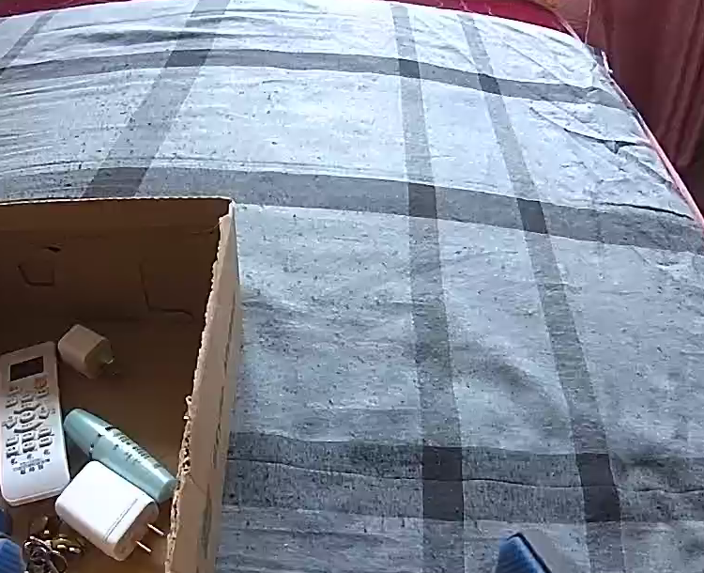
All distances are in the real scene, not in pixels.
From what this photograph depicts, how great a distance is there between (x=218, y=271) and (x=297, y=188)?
0.269m

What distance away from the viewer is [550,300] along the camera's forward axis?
490mm

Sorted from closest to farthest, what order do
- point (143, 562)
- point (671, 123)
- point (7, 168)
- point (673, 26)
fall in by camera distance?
point (143, 562)
point (7, 168)
point (673, 26)
point (671, 123)

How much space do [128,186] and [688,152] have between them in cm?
127.3

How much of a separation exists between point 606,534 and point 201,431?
27.6cm

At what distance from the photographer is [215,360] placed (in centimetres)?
30.2

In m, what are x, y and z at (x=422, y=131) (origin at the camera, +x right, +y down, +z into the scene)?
(0.086, -0.184, 0.665)

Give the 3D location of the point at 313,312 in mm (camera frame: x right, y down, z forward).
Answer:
(-30, 20, 453)

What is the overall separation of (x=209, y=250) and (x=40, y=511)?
21.0cm

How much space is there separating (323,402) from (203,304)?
0.387 feet

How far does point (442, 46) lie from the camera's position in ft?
2.740

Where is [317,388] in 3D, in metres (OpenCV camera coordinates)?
(-0.024, 0.072, 0.404)

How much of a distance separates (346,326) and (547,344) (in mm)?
166

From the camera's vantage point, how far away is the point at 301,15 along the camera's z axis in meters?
0.859

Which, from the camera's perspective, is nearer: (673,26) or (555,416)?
(555,416)

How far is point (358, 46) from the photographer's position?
801 mm

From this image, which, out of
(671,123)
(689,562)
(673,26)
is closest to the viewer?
(689,562)

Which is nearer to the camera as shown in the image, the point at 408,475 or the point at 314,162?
the point at 408,475

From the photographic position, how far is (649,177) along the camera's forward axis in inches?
25.60

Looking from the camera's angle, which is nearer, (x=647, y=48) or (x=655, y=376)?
(x=655, y=376)

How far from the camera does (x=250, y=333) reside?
0.431m

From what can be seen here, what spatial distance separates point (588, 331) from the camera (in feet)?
1.540

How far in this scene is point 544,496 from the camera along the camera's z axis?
0.358m
